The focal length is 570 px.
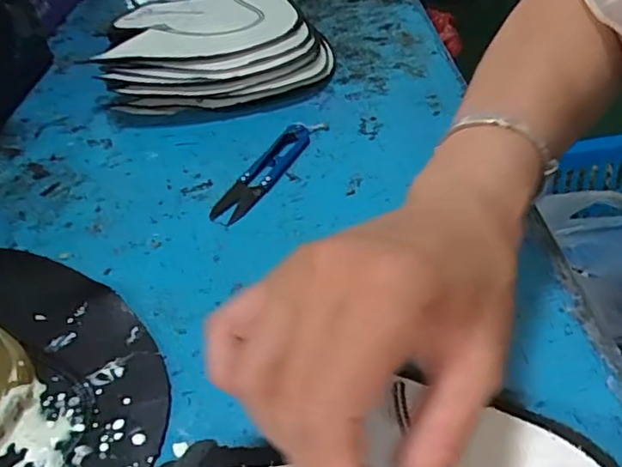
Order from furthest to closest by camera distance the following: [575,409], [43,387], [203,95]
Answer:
[203,95], [43,387], [575,409]

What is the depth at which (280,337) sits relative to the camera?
18.7 centimetres

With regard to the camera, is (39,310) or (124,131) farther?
(124,131)

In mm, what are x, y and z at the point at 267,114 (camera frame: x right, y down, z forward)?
(-35, -95, 457)

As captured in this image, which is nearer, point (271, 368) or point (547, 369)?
point (271, 368)

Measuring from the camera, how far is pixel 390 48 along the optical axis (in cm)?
53.1

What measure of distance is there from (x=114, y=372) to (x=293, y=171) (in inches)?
7.05

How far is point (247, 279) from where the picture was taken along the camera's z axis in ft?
1.05

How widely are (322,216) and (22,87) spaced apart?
346 millimetres

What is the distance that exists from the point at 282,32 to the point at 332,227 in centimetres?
20.7

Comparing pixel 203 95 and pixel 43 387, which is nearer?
pixel 43 387

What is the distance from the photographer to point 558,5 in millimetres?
323

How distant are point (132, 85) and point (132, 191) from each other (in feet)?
0.34

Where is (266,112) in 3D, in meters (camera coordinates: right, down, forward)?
(-0.035, -0.097, 0.459)

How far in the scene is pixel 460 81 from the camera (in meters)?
0.47

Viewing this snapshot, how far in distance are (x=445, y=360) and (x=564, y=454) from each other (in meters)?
0.07

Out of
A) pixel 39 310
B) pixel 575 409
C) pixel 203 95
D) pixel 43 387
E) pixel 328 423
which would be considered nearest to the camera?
pixel 328 423

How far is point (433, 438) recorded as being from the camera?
0.17 metres

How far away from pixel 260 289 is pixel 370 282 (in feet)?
0.18

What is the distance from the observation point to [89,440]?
0.814 ft

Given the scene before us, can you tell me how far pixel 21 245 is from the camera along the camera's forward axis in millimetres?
361

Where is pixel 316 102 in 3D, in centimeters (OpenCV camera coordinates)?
(0.4, -10.5, 46.1)

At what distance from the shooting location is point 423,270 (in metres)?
0.17
